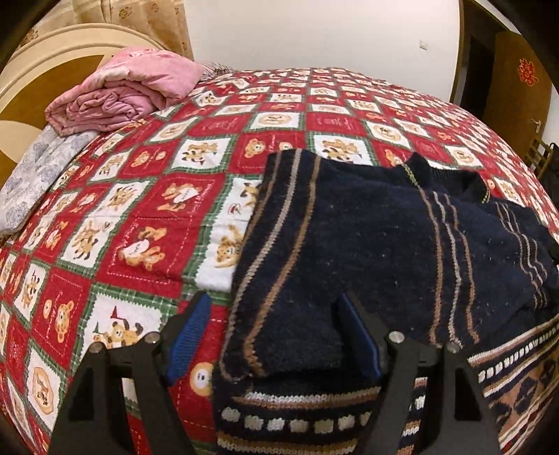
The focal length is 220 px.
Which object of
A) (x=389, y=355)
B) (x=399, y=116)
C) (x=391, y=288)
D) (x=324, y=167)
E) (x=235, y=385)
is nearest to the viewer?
(x=389, y=355)

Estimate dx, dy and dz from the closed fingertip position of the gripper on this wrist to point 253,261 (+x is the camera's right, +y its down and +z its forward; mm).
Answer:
(-12, -21, 4)

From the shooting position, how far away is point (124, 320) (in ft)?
0.409

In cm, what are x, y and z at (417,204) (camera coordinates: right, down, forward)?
(12.4, -3.0, 15.2)

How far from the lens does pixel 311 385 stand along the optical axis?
0.090 meters

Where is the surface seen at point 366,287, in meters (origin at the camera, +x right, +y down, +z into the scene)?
(0.056, 0.029, 0.118)

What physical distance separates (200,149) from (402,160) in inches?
11.44

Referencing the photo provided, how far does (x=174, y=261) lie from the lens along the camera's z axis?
15.7 centimetres

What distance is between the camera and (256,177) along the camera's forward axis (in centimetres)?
23.3

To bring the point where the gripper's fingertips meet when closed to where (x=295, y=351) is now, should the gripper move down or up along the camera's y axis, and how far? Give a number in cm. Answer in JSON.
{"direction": "down", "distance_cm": 2.0}

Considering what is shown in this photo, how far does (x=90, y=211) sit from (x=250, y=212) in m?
0.231

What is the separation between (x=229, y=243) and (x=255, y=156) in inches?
5.42

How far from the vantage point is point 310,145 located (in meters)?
0.260

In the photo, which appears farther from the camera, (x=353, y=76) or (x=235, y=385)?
(x=353, y=76)

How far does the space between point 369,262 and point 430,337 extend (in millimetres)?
65

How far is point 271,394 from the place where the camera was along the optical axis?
0.088m

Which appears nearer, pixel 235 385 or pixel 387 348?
pixel 387 348

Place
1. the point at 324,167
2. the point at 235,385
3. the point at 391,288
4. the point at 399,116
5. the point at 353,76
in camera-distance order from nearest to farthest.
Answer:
the point at 235,385 → the point at 391,288 → the point at 324,167 → the point at 399,116 → the point at 353,76

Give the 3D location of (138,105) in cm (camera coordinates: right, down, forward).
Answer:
(-36.8, -36.5, 41.4)

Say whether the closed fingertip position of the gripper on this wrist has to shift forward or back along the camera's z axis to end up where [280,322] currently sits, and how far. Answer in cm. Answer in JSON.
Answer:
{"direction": "back", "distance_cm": 2.7}

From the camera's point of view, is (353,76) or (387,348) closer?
(387,348)

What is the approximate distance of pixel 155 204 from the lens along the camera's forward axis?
209 millimetres

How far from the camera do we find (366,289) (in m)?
0.117

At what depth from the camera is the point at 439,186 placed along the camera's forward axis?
0.198 meters

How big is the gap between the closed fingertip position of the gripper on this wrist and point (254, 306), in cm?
2.1

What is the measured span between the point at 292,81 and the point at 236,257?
72.4 cm

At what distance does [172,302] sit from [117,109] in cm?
60.0
